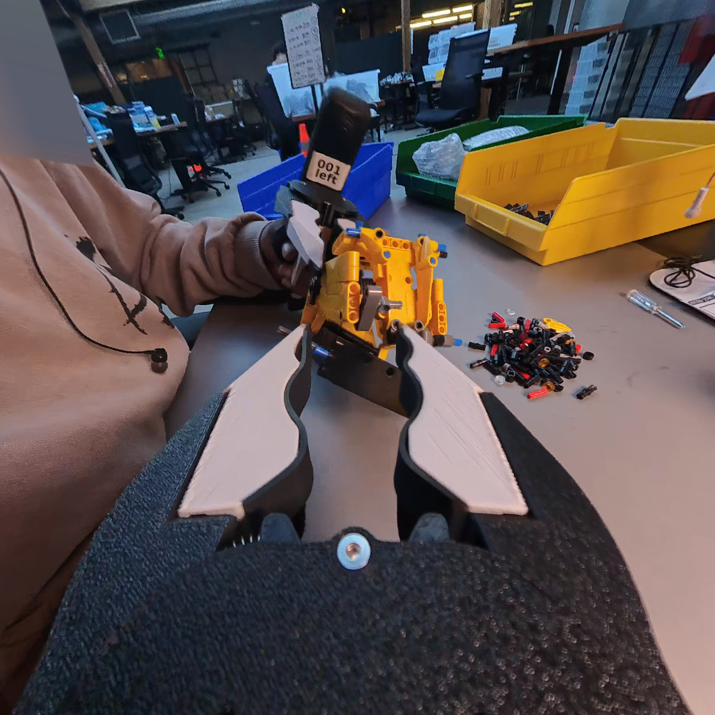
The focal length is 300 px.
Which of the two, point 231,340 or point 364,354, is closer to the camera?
point 364,354

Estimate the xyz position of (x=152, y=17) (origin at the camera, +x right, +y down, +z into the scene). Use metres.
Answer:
(-3.297, -5.472, 4.825)

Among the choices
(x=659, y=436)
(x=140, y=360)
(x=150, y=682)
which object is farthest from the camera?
(x=140, y=360)

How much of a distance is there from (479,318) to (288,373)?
0.902 feet

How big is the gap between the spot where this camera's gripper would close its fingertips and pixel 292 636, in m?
0.123

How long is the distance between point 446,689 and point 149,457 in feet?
0.826

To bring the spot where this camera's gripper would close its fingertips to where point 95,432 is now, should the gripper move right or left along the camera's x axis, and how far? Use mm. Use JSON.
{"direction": "left", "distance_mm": 168}

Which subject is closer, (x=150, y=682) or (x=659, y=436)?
(x=150, y=682)

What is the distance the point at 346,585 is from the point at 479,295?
35.7 cm

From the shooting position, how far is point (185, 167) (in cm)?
409.3

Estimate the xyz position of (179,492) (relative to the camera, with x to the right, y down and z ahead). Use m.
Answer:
(-0.038, 0.029, 0.065)

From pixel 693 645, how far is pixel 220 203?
15.384 ft

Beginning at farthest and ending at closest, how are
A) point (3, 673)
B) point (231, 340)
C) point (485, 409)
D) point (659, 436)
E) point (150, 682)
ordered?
1. point (231, 340)
2. point (659, 436)
3. point (3, 673)
4. point (485, 409)
5. point (150, 682)

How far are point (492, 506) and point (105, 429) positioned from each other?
239mm

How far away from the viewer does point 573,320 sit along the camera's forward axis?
0.300m

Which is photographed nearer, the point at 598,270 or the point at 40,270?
the point at 40,270

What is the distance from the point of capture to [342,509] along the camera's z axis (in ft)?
0.642

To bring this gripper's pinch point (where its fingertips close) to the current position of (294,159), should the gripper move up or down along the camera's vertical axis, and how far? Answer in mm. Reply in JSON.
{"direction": "up", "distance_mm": 417}

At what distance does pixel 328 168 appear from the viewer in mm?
304

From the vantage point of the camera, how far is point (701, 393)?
22.1 cm

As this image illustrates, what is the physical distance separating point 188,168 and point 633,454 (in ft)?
18.829

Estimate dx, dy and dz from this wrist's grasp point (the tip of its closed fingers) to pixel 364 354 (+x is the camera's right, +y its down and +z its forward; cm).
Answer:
(0.4, 1.3, 2.3)

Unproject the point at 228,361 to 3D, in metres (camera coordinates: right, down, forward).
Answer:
(-0.142, 0.004, 0.329)

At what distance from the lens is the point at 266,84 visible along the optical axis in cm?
248.8

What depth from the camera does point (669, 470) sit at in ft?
0.610

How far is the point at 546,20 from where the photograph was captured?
464.4 cm

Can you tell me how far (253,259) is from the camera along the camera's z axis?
14.04 inches
